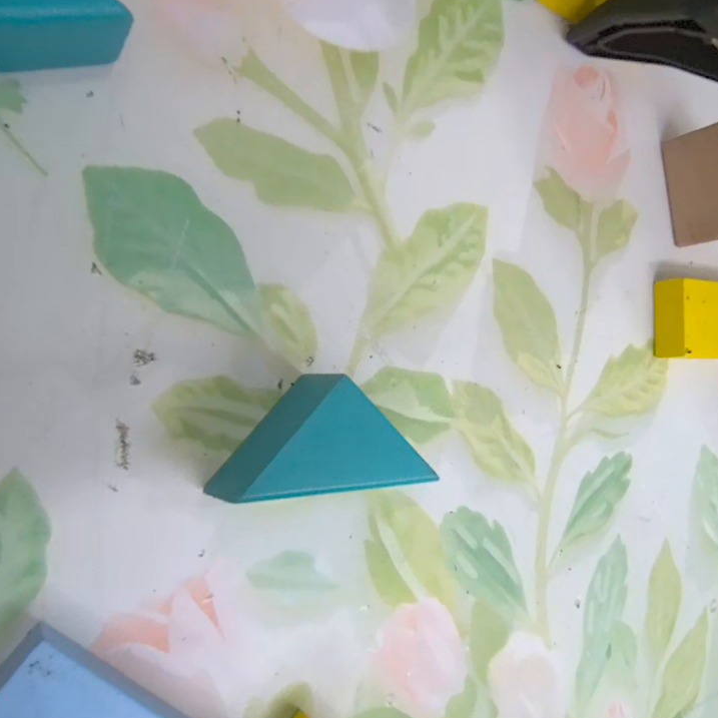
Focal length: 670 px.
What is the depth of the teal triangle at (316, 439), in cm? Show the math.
True size ≈ 3.2 cm
Endpoints: (310, 374), (322, 493)
Size in the image = √((322 - 310)² + (493 - 374)²) = 120 px
Distance from the camera = focal length · true size / size in the image = 670 · 3.2 / 120 = 17.9 cm
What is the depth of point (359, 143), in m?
0.21
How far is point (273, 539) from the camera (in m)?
0.19
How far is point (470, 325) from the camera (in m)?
0.23
